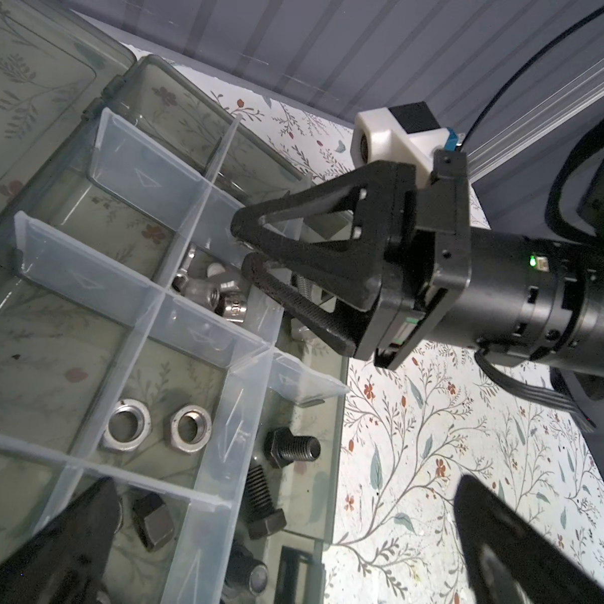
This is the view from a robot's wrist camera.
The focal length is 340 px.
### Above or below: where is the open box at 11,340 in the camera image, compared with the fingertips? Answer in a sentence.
In the camera image, the open box at 11,340 is above the fingertips.

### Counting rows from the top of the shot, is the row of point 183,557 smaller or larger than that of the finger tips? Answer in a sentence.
The row number is larger for point 183,557.

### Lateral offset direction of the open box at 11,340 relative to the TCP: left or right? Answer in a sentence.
Compared with the jaws, the open box at 11,340 is off to the left.

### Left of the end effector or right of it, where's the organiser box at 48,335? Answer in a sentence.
The organiser box at 48,335 is positioned to the gripper's left.

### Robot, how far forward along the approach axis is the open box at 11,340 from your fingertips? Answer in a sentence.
The open box at 11,340 lies ahead of the gripper tips, along the gripper axis, by 8.1 cm.

